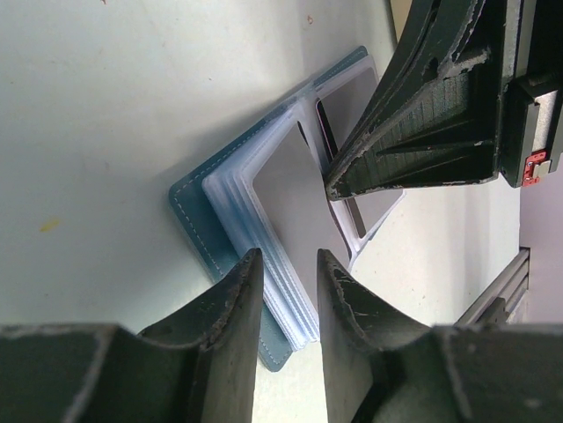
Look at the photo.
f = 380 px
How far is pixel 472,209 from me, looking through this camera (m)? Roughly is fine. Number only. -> 0.40
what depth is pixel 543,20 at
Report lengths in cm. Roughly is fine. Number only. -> 13
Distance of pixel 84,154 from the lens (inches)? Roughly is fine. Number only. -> 5
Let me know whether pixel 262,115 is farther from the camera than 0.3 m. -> no
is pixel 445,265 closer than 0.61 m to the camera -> yes
